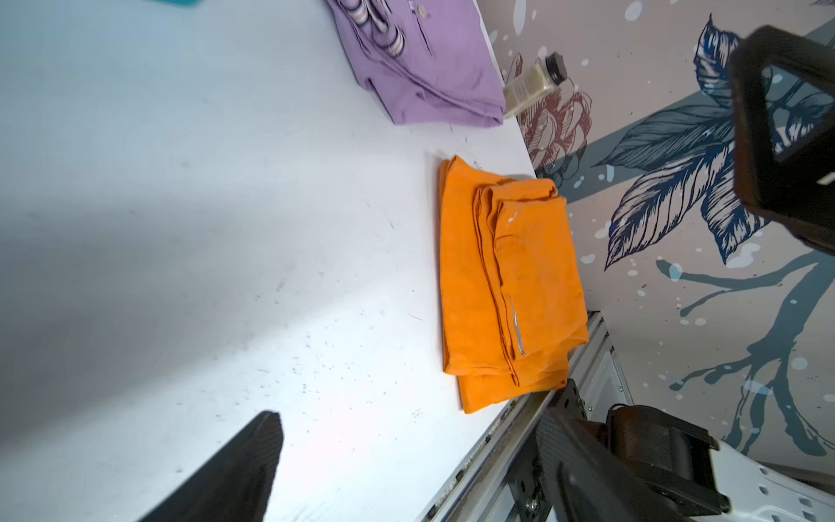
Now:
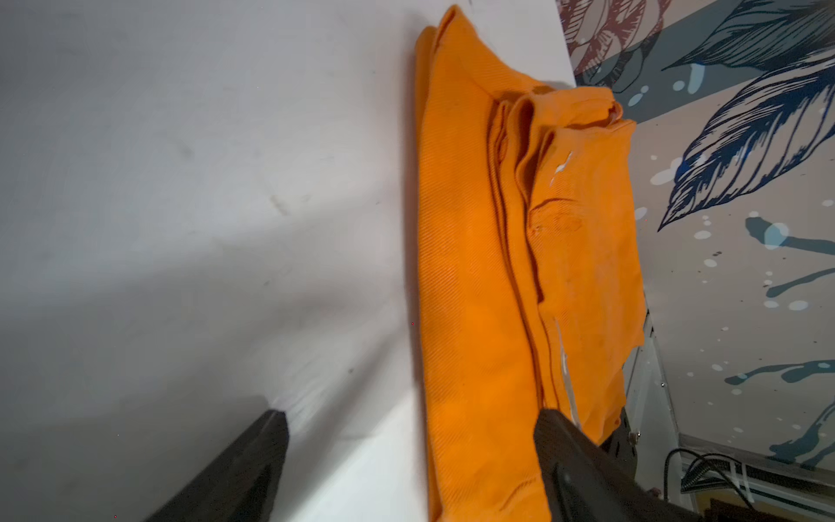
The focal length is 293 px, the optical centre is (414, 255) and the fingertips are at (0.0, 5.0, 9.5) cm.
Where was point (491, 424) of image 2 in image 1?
[473, 332]
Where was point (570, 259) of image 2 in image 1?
[519, 267]
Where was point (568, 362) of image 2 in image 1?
[518, 320]
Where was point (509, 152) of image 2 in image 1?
[482, 211]
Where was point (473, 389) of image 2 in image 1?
[464, 314]
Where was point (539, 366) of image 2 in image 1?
[500, 316]
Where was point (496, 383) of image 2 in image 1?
[477, 316]
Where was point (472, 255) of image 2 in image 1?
[465, 255]
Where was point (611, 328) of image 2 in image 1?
[552, 314]
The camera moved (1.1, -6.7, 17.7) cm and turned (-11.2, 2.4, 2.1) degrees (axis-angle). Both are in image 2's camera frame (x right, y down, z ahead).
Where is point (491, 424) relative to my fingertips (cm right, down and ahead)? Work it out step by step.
Match in image 1: (473, 332)
Lens distortion: small
With the camera's turn undone = (473, 332) rotated by (11.2, -2.4, -2.1) degrees = (460, 271)
Parallax in y = 271 - 424 = -153 px
Pixels from centre = 271 - 255 = 16 px
Depth = (focal length * move down - pixels from centre * move ahead) / parallax = (293 * (-6.7) - 16 * 17.7) / (-153) = (-1963.1 - 283.2) / (-153) = -2246.3 / (-153) = 14.7 cm
Right of the camera: about 3.9 cm
Down from the camera: about 8.0 cm
Offset = (right, down, depth) - fingertips = (3.9, 8.0, 14.7) - (0.0, 5.0, 9.5) = (3.9, 3.0, 5.2) cm
Between the fingers? no
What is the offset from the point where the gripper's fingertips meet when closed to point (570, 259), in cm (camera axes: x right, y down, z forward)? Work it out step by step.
Match in image 1: (519, 267)
Lens distortion: small
With the camera's turn undone = (519, 267) rotated by (11.2, -2.4, -2.1) degrees = (506, 206)
Parallax in x = 506 - 570 = -64 px
Pixels from centre = 506 - 414 = 92 px
Depth = (focal length * move right - pixels from centre * move ahead) / parallax = (293 * 1.1 - 92 * 17.7) / (-64) = (322.3 - 1628.4) / (-64) = -1306.1 / (-64) = 20.4 cm
Right of the camera = (x - centre x) * depth / focal length = (570 - 414) * 20.4 / 293 = 10.9 cm
Down from the camera = (y - centre y) * depth / focal length = (259 - 255) * 20.4 / 293 = 0.3 cm
Offset = (right, down, depth) - fingertips = (10.9, 0.3, 20.4) - (0.0, 5.0, 9.5) = (10.9, -4.7, 10.9) cm
Between the fingers? no
